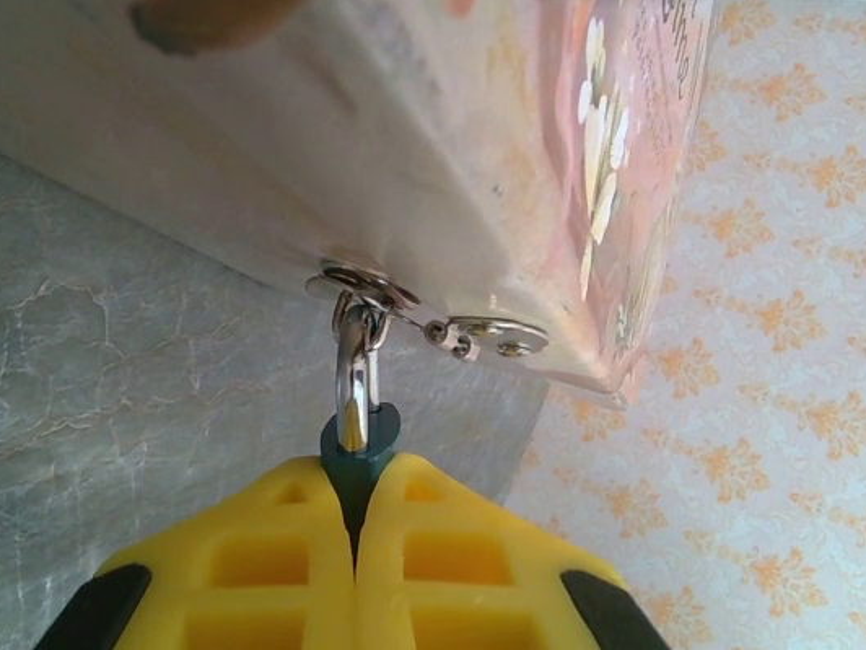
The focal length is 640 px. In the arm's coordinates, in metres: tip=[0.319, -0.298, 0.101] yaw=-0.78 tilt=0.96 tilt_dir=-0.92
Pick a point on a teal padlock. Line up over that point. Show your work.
Teal padlock: at (357, 442)
Going straight down, the gripper lands at: (20, 301)
Offset right in the picture: about 0.001 m
Offset up in the picture: about 0.011 m (as if seen from straight overhead; perspective puts the point's pixel below the landing spot)
Picture right, in the arm's axes = (cos(yaw), sin(yaw)) = (cos(-0.78), sin(-0.78)) = (0.711, -0.703)
Picture up, in the arm's axes = (-sin(yaw), cos(yaw)) = (0.703, 0.711)
Move = offset right * picture right + offset up * picture up = 0.001 * (0.711, -0.703) + 0.011 * (0.703, 0.711) = (0.008, 0.007) m
New position = tip + move = (0.319, -0.298) + (0.008, 0.007) = (0.327, -0.291) m
Length of the move = sqrt(0.008^2 + 0.007^2) = 0.011 m
Lined up to begin with (within 0.02 m)? 0.011 < 0.02, so yes
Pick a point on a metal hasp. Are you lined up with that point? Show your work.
Metal hasp: at (370, 294)
Going straight down, the gripper lands at: (20, 301)
Offset right in the picture: about 0.014 m
Offset up in the picture: about 0.026 m
Picture right, in the arm's axes = (cos(yaw), sin(yaw)) = (cos(-0.78), sin(-0.78)) = (0.711, -0.703)
Picture up, in the arm's axes = (-sin(yaw), cos(yaw)) = (0.703, 0.711)
Move = offset right * picture right + offset up * picture up = 0.014 * (0.711, -0.703) + 0.026 * (0.703, 0.711) = (0.028, 0.009) m
New position = tip + move = (0.319, -0.298) + (0.028, 0.009) = (0.347, -0.289) m
Length of the move = sqrt(0.028^2 + 0.009^2) = 0.029 m
Lined up (within 0.02 m)? 0.029 >= 0.02, so no
